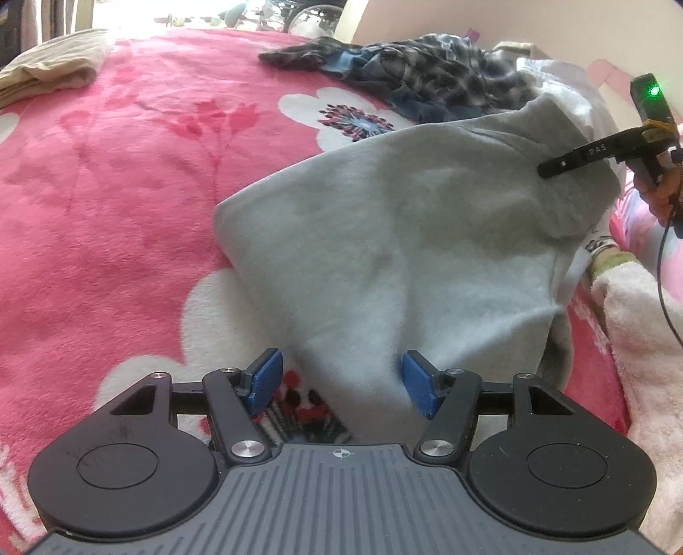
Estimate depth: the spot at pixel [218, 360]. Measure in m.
Approximately 0.168 meters.
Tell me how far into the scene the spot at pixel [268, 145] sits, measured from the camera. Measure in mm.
The camera is 303 millimeters from the spot at pixel [268, 145].
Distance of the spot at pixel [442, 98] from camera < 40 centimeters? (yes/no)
No.
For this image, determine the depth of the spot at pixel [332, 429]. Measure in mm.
170 millimeters from the camera.
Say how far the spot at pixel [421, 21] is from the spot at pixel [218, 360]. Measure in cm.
Around 190.5 centimeters, point to point.
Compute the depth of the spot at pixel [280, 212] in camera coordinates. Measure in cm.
Estimated at 17.9 centimeters.
